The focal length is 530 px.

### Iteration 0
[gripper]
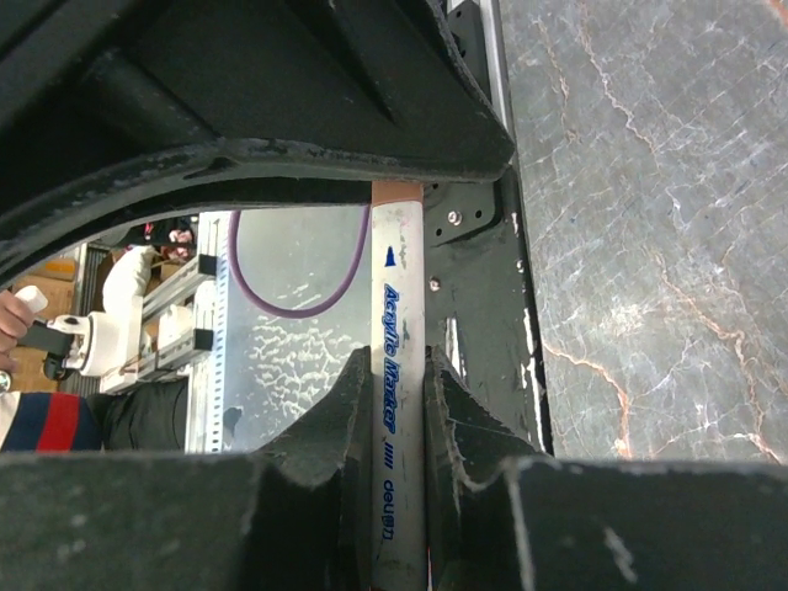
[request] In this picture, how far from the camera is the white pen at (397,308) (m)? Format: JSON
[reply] {"estimate_m": 0.121}

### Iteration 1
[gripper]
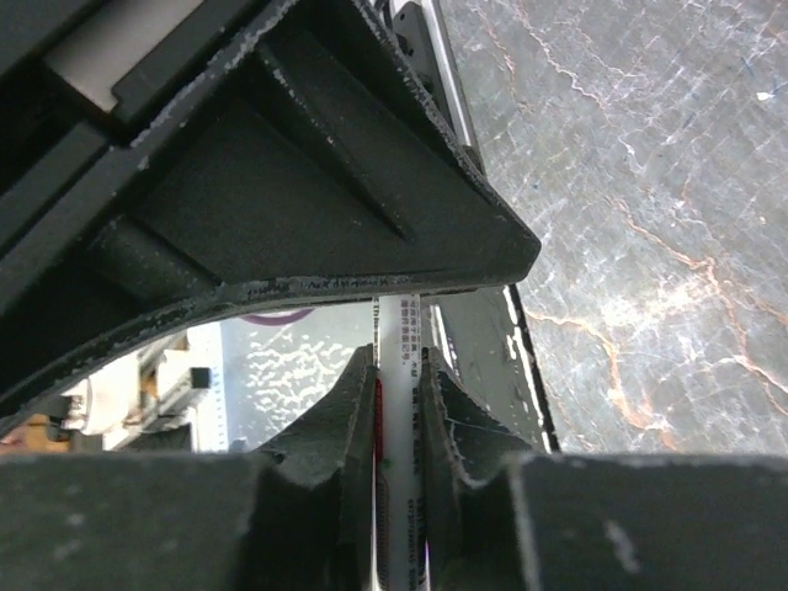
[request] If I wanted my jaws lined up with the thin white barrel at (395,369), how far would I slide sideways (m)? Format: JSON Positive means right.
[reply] {"right_m": -0.001}

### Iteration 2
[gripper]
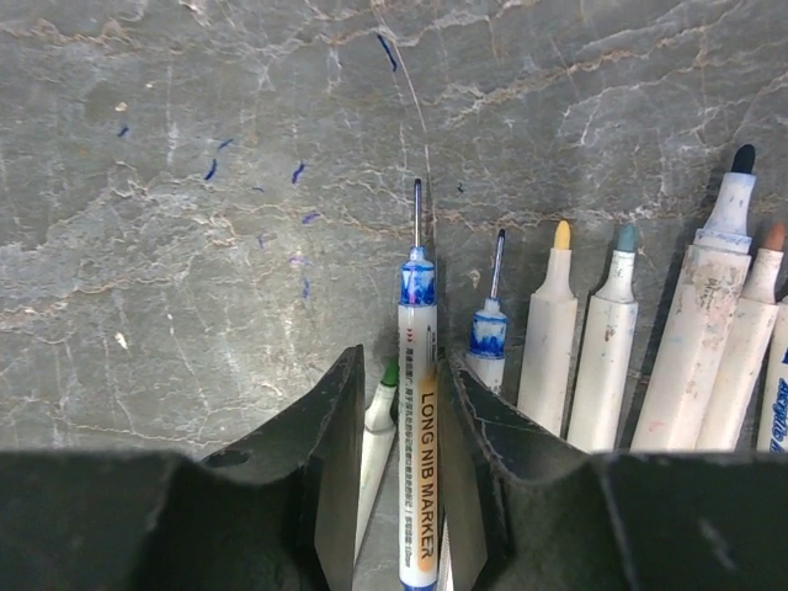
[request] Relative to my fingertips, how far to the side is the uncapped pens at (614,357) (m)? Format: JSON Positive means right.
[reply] {"right_m": 0.057}

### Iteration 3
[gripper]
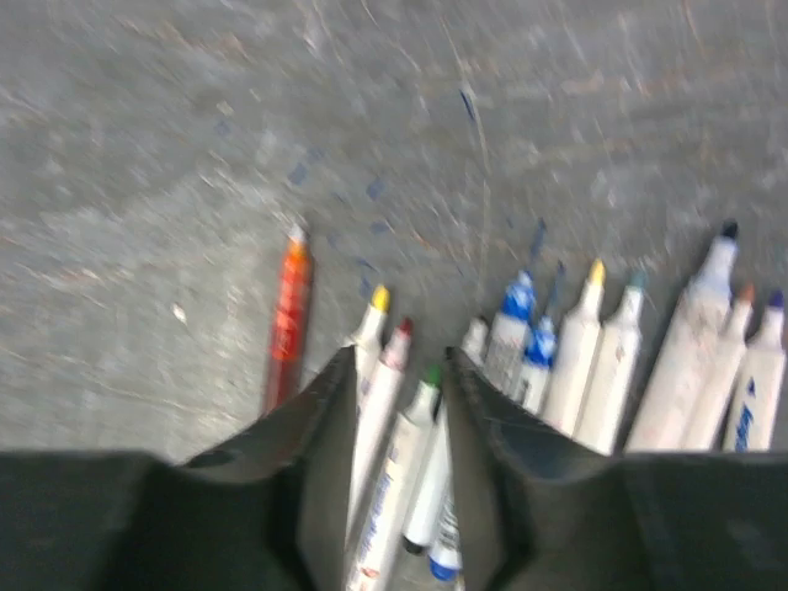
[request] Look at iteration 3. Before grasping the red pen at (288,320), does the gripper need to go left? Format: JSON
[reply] {"estimate": true}
